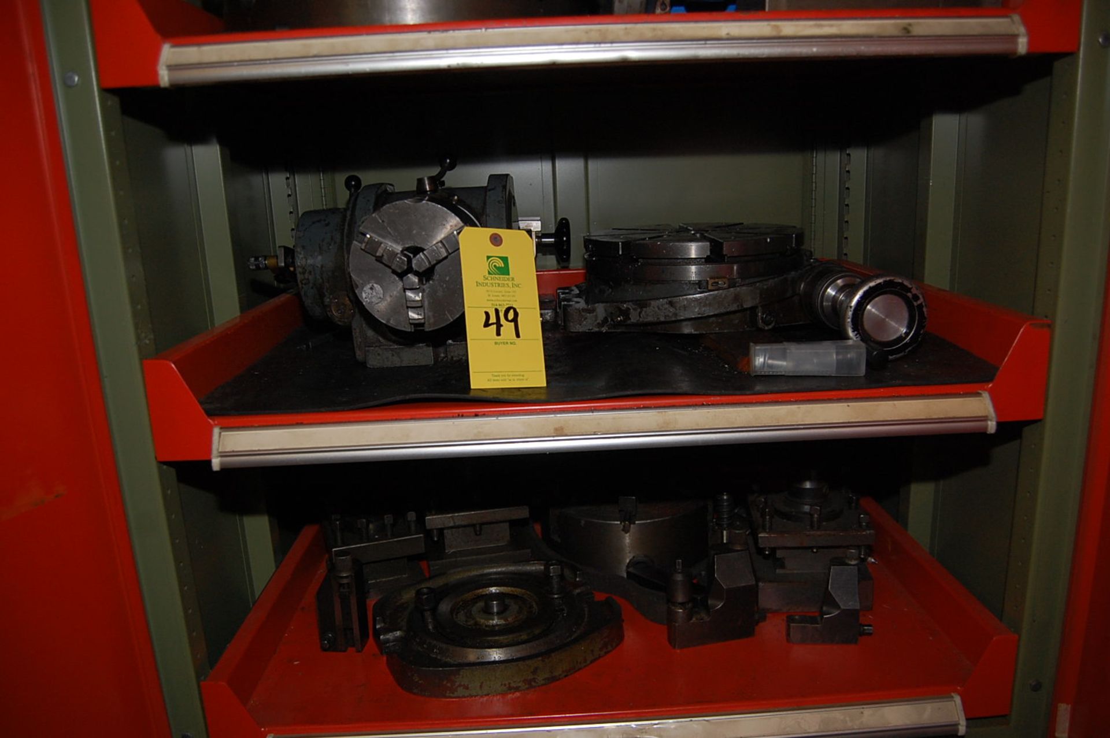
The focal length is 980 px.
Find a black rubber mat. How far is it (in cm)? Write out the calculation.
Position in the image: (568, 372)
Edge pixels: (201, 400), (984, 361)
Apparent size = √((984 - 201)² + (400 - 361)²) = 784 px
Real size ≈ 81.9 cm
Depth = focal length × real size / apparent size = 980 × 81.9 / 784 = 102.4 cm
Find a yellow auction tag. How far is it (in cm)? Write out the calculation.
Position in the image: (502, 308)
Edge pixels: (492, 229), (511, 386)
Apparent size = √((511 - 492)² + (386 - 229)²) = 158 px
Real size ≈ 16.0 cm
Depth = focal length × real size / apparent size = 980 × 16.0 / 158 = 99.2 cm
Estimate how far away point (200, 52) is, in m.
0.901
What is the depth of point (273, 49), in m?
0.912
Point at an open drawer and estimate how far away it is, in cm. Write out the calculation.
Position in the image: (596, 416)
Edge pixels: (150, 410), (1042, 383)
Apparent size = √((1042 - 150)² + (410 - 383)²) = 892 px
Real size ≈ 86.1 cm
Depth = focal length × real size / apparent size = 980 × 86.1 / 892 = 94.6 cm
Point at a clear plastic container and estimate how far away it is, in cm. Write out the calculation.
Position in the image: (809, 359)
Edge pixels: (751, 359), (866, 359)
Apparent size = 866 - 751 = 115 px
Real size ≈ 11.4 cm
Depth = focal length × real size / apparent size = 980 × 11.4 / 115 = 97.1 cm
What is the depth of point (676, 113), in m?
1.412
